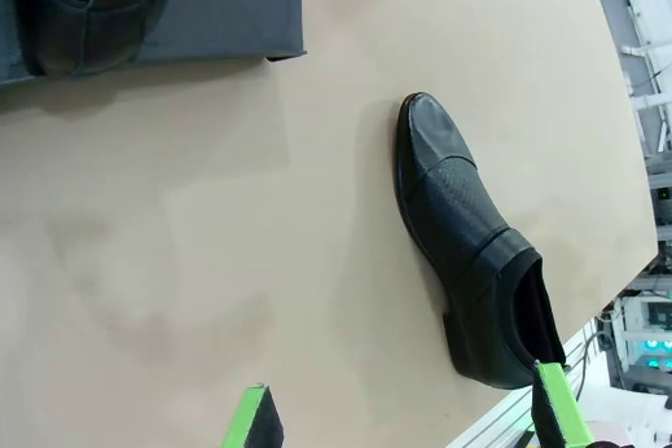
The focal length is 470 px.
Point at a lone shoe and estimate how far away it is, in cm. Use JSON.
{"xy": [482, 260], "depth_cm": 36.5}
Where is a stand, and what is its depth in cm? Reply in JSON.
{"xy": [241, 1], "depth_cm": 24.2}
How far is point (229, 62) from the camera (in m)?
0.307
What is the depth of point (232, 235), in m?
0.308
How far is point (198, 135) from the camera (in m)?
0.293
